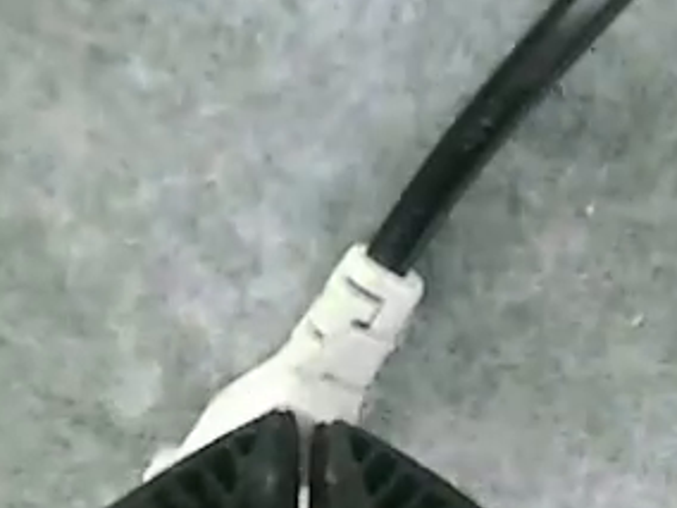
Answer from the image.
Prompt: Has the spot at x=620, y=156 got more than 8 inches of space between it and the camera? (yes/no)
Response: No

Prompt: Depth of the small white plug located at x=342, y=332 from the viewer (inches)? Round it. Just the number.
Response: 5

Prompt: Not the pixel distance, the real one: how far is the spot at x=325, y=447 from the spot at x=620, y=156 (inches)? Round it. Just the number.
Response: 2

